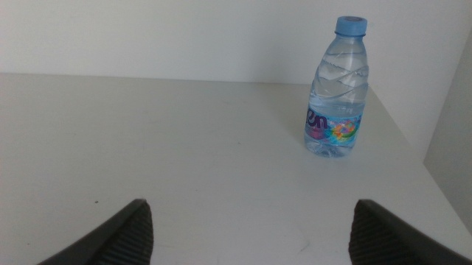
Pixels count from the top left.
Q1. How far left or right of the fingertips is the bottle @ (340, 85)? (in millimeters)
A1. right 111

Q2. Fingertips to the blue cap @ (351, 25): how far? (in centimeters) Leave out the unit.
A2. 28.7

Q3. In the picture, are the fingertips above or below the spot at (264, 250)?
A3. above

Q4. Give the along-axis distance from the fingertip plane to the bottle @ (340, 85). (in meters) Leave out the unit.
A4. 0.276

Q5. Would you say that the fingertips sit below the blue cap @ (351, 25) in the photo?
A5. yes

